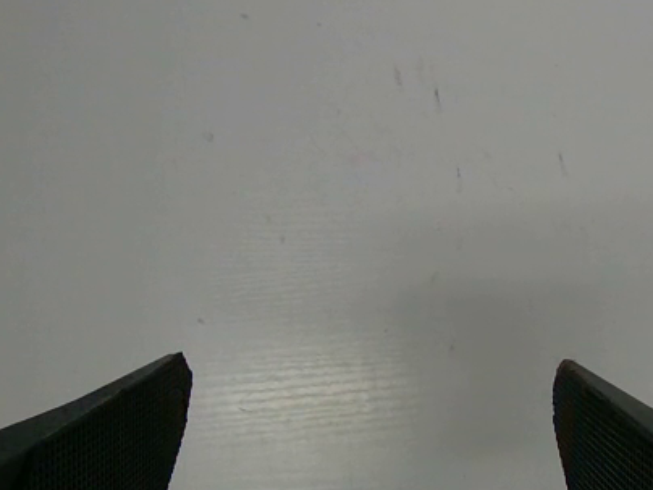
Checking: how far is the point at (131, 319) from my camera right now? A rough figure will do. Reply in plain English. The depth is 0.37 meters.
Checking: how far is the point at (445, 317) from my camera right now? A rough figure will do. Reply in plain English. The depth is 0.35 meters.
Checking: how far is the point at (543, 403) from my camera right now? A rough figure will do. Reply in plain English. The depth is 0.33 meters.
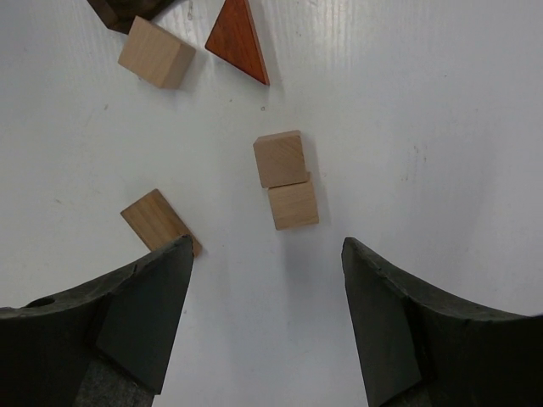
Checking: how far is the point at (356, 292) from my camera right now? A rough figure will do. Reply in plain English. The depth is 0.12 meters.
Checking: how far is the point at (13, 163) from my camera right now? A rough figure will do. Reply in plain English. The depth is 0.25 meters.
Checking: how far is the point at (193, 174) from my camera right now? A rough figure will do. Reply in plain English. The depth is 0.25 meters.
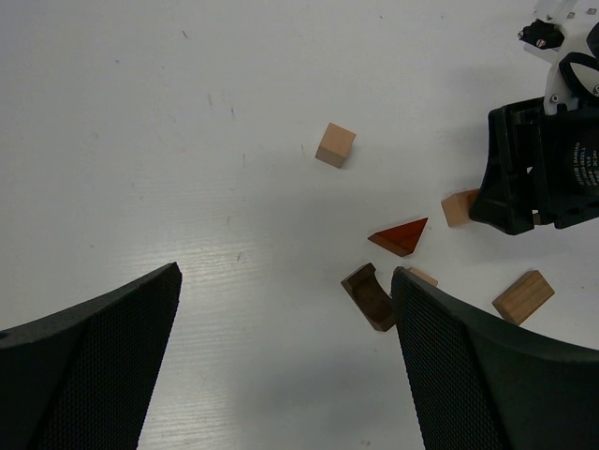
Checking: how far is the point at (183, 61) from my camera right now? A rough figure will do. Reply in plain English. The depth is 0.41 meters.
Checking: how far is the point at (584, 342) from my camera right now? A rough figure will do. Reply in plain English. The depth is 0.39 meters.
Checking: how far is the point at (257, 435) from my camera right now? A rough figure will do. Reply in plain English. The depth is 0.33 meters.
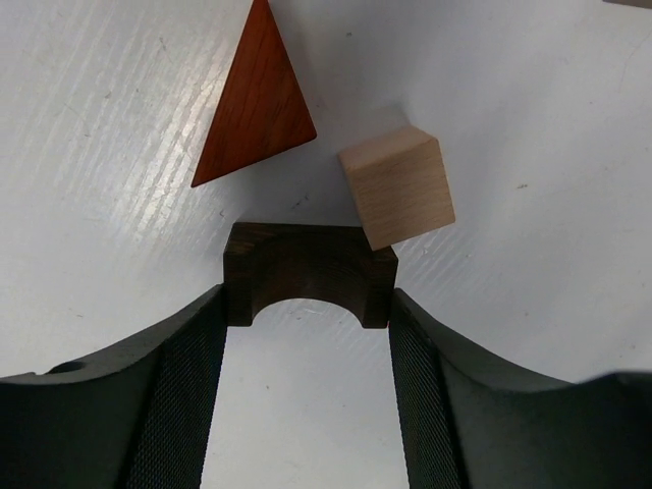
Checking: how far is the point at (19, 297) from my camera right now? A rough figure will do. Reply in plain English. The depth is 0.16 meters.
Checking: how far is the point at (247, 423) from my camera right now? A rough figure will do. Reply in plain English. The depth is 0.20 meters.
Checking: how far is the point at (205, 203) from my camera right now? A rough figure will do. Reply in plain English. The depth is 0.15 meters.
